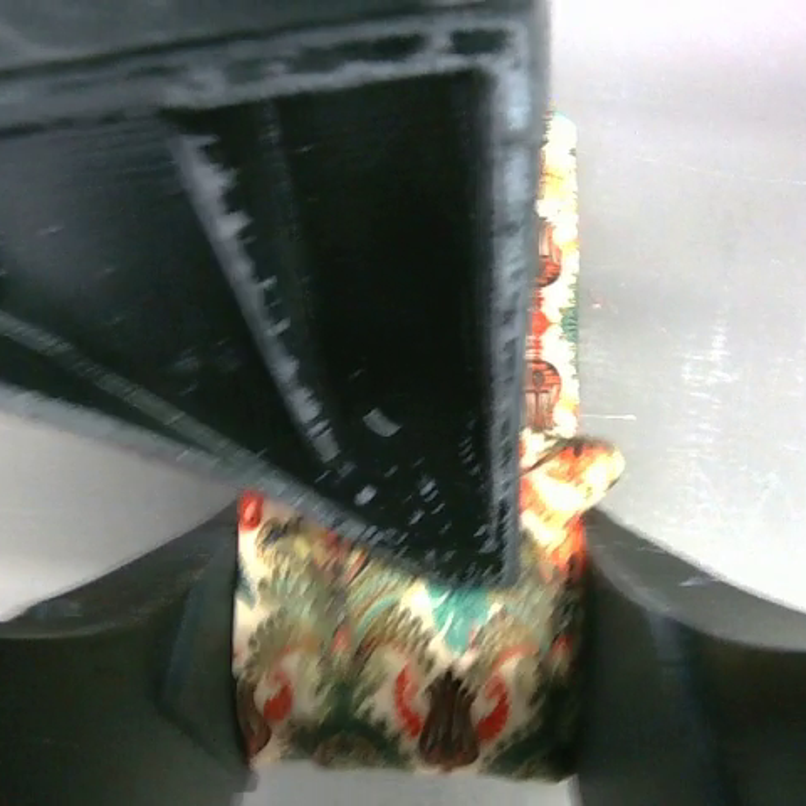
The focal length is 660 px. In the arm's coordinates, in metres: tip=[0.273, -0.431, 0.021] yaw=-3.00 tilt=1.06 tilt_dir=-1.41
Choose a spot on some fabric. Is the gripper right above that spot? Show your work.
Fabric: at (370, 664)
Going straight down, the gripper lands at: (410, 488)
Offset right in the image ≈ -0.003 m
Offset up in the image ≈ -0.029 m
Image right, in the arm's axes = (cos(yaw), sin(yaw)) = (cos(-3.00), sin(-3.00)) = (-0.990, -0.141)
Image up, in the arm's axes = (-sin(yaw), cos(yaw)) = (0.141, -0.990)
Move = offset right * image right + offset up * image up = -0.003 * (-0.990, -0.141) + (-0.029) * (0.141, -0.990) = (-0.001, 0.029) m
New position = tip + move = (0.273, -0.431) + (-0.001, 0.029) = (0.272, -0.402) m
Distance to move = sqrt((-0.001)^2 + 0.029^2) = 0.029 m
Lined up (within 0.02 m)? 0.029 >= 0.02, so no
